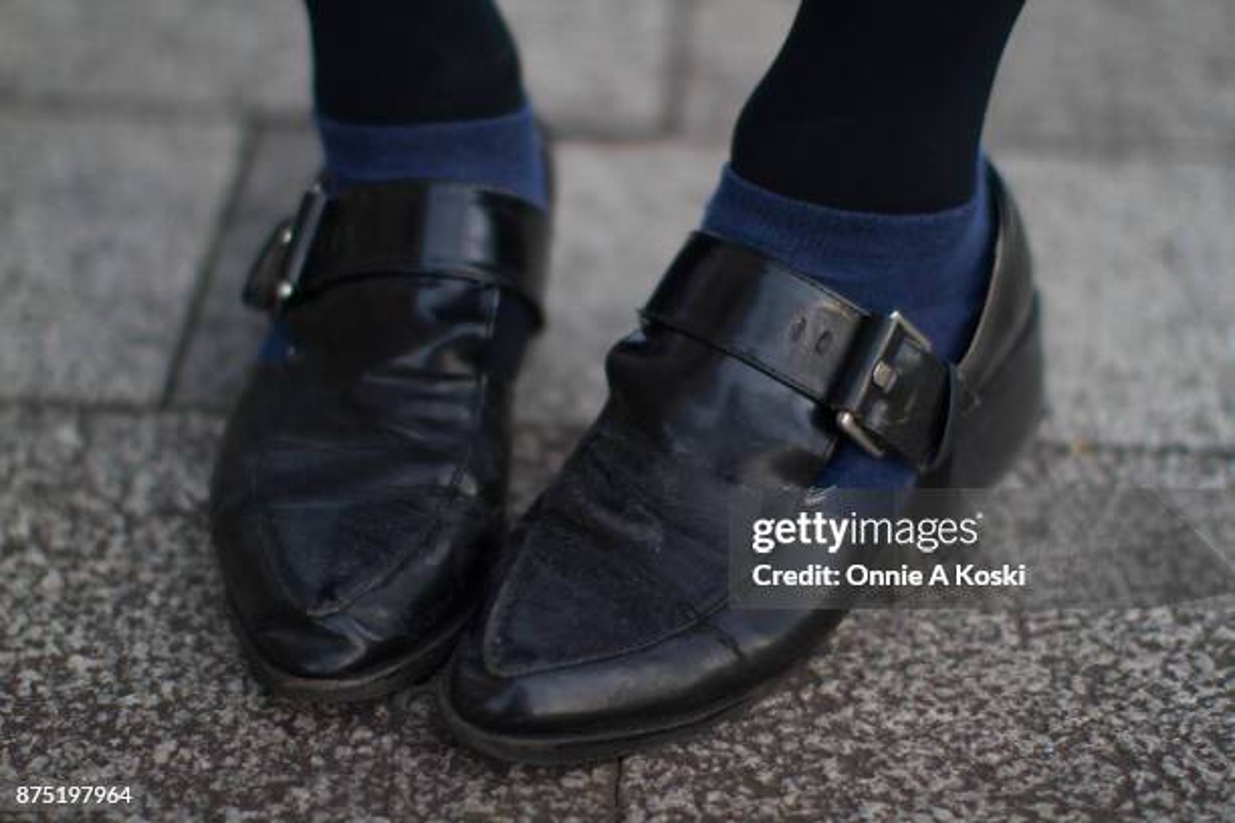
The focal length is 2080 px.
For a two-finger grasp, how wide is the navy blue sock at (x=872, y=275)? about 8.2 centimeters
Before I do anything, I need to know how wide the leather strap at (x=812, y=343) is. about 2.6 centimeters
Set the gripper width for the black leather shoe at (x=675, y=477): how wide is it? about 9.4 centimeters
